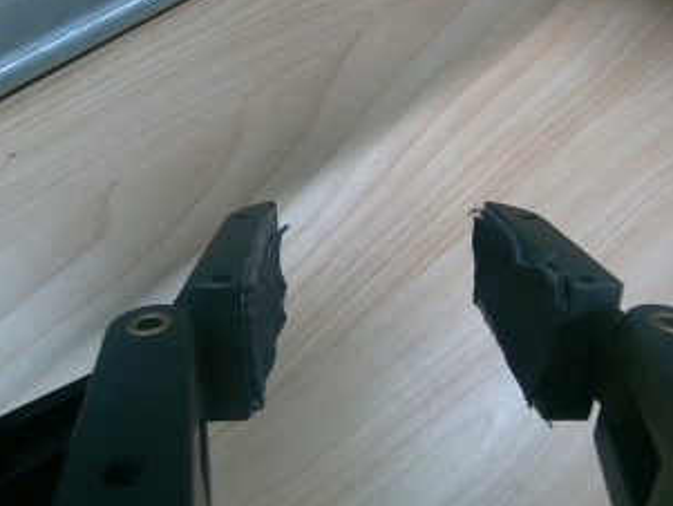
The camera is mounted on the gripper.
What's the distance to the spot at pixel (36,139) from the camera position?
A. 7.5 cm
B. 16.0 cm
B.
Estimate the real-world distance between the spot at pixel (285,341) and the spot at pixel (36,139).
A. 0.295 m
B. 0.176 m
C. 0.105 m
C.
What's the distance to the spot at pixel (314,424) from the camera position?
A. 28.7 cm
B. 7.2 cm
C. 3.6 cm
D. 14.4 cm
D.
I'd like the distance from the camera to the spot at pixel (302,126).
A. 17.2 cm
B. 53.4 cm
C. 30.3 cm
A.
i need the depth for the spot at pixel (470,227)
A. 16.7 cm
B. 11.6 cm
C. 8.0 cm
A.
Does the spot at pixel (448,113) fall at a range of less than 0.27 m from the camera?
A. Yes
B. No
A.
